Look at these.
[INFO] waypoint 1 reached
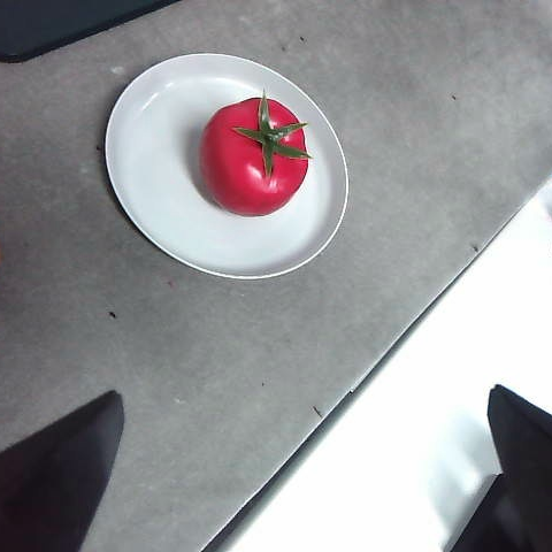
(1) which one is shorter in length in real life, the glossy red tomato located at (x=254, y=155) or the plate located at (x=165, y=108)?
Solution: glossy red tomato
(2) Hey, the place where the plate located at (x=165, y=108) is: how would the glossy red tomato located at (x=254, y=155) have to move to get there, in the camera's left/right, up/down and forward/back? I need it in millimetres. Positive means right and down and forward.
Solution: -73, -46, 42
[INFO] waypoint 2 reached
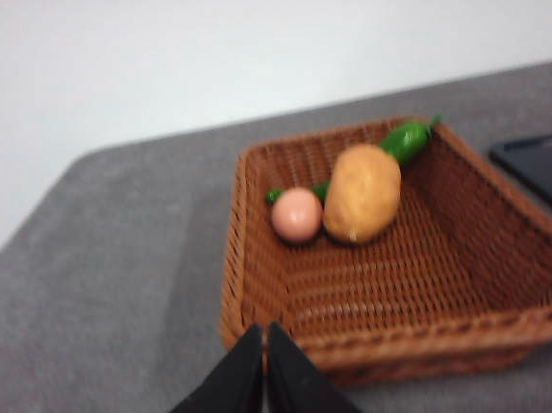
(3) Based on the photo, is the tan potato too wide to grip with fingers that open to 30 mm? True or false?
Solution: True
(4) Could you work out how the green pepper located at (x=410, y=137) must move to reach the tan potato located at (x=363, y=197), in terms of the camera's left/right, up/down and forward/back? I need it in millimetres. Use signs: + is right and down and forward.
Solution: -58, 60, -75
